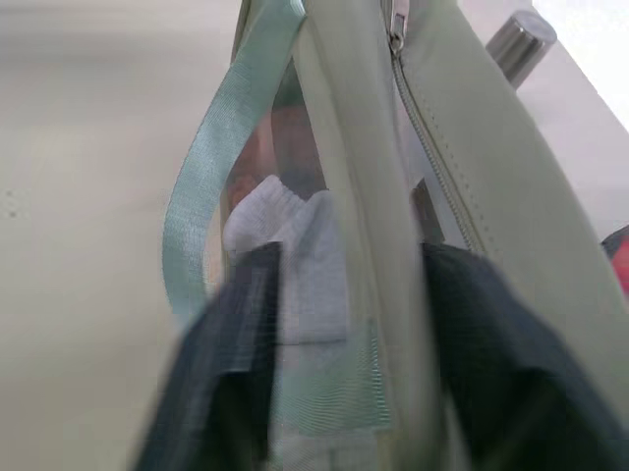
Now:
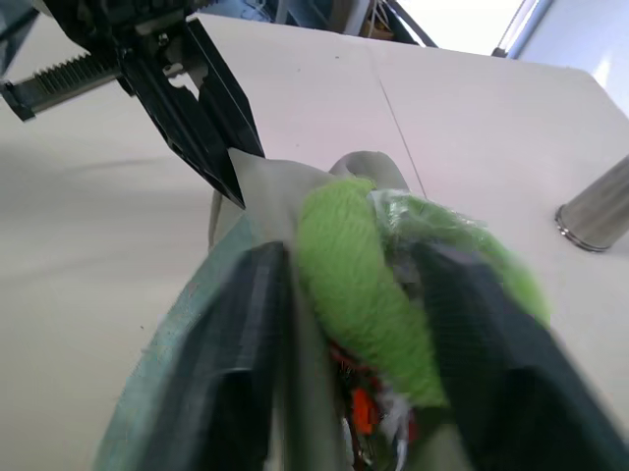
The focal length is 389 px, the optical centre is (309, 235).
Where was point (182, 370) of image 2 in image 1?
on the gripper
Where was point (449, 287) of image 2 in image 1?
on the gripper
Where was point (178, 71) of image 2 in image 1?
out of view
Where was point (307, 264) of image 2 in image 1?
moved
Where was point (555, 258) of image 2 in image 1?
hidden
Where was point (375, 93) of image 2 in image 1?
out of view
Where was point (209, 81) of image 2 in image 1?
out of view
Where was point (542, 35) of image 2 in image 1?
out of view
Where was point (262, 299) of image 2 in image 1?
on the gripper
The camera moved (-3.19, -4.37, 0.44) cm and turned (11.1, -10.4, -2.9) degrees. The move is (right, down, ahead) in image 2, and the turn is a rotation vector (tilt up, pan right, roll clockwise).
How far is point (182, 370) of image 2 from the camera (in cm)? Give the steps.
Match in image 1: it moves with the camera, so can't triangulate
Estimated depth ≈ 6.1 cm
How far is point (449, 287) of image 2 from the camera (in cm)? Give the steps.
Match in image 1: it moves with the camera, so can't triangulate
Estimated depth ≈ 8.0 cm
